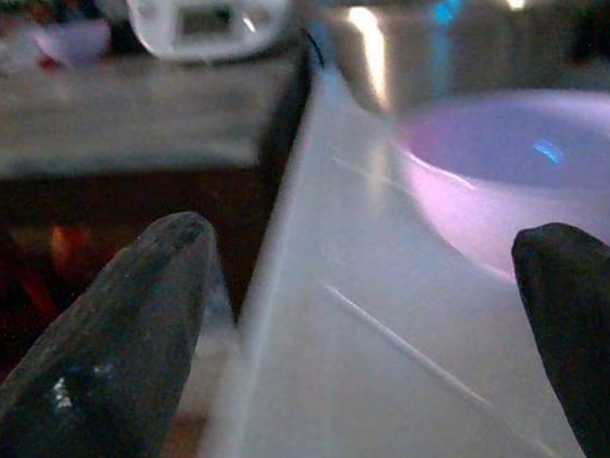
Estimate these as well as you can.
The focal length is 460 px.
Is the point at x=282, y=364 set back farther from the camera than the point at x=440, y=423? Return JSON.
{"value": true}
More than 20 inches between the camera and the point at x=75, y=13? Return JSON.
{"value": true}
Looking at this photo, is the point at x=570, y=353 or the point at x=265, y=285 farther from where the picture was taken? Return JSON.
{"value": "point at x=265, y=285"}
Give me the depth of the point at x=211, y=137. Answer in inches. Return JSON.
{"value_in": 17.5}
